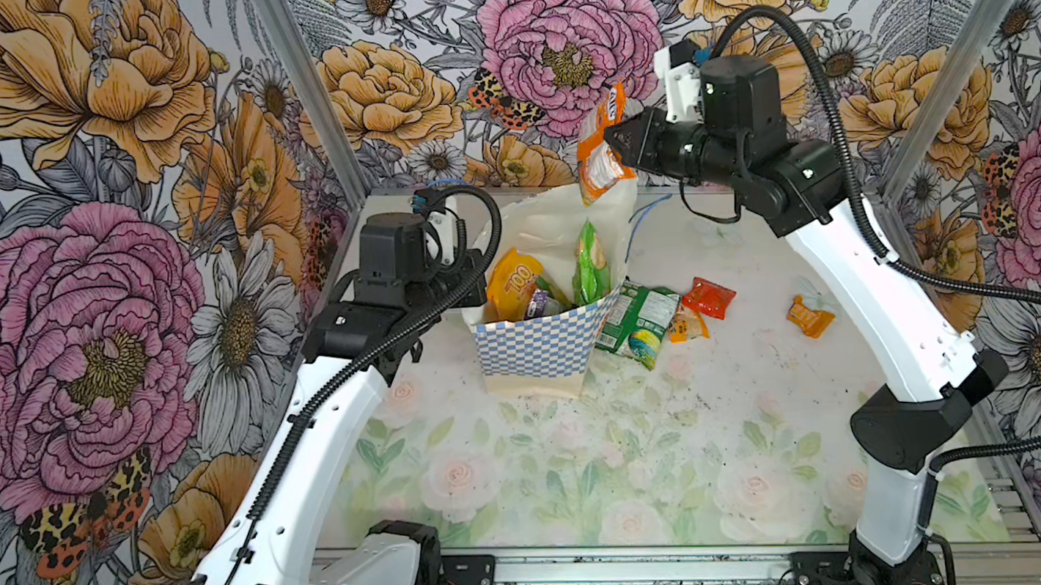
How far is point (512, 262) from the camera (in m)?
0.951
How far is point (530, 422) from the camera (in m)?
0.898
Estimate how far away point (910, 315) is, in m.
0.473
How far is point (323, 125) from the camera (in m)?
1.079
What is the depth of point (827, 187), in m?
0.483
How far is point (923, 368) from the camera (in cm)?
46.1
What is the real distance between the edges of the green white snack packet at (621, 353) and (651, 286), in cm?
13.4
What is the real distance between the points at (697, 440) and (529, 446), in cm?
26.7
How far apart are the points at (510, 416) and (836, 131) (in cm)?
68.4
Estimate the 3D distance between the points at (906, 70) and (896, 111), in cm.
9.1
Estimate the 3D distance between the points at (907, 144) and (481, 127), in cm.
88.9
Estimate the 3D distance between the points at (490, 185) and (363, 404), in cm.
81.8
